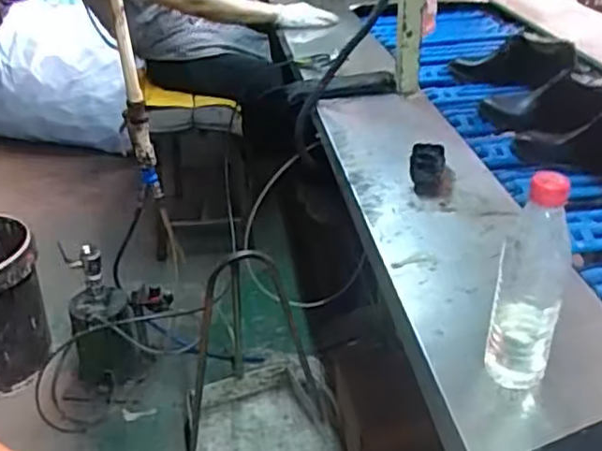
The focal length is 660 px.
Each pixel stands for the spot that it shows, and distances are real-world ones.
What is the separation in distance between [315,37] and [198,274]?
945mm

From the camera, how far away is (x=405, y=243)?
3.076 ft

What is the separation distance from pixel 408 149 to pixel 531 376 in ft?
1.879

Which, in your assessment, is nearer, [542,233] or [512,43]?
[542,233]

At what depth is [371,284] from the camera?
75.20 inches

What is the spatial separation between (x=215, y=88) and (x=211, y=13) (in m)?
0.306

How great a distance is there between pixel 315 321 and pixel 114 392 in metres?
0.606

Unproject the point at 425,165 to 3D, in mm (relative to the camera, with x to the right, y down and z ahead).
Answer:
(211, -102, 1113)

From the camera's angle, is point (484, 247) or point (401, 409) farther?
point (401, 409)

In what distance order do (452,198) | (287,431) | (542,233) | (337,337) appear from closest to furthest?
1. (542,233)
2. (452,198)
3. (287,431)
4. (337,337)

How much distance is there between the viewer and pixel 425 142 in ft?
3.889

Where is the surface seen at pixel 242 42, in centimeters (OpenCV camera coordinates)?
(-21.0, -66.3, 238.0)

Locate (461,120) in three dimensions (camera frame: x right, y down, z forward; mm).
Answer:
(353, -232, 1446)

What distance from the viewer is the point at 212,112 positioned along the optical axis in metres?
2.167

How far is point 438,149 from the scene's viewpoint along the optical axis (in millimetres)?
1163

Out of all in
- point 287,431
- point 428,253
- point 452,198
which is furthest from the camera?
point 287,431

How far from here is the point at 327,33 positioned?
81.46 inches

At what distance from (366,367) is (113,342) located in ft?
2.468

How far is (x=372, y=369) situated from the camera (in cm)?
201.0

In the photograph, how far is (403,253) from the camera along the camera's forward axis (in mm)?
916

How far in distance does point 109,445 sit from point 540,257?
4.781ft

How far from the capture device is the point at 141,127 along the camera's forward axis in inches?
60.39

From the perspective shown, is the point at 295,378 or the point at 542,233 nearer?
the point at 542,233
